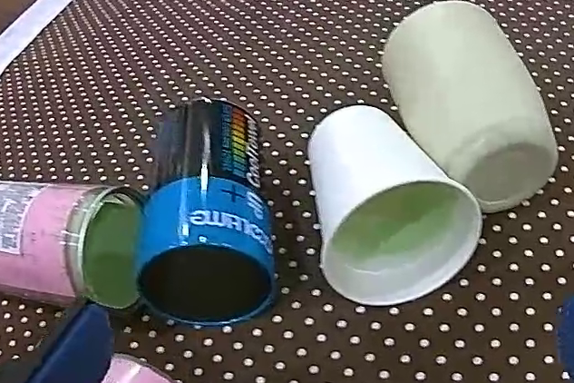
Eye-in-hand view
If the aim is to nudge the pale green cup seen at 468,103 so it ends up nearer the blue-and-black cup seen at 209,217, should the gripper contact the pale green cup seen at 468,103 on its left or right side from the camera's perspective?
Right
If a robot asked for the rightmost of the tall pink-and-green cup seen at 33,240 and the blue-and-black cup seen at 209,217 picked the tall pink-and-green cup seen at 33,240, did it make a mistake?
Yes
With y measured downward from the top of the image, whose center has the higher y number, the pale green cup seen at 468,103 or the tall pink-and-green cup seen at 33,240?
The tall pink-and-green cup
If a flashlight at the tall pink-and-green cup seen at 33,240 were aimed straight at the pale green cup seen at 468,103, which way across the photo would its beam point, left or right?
Right
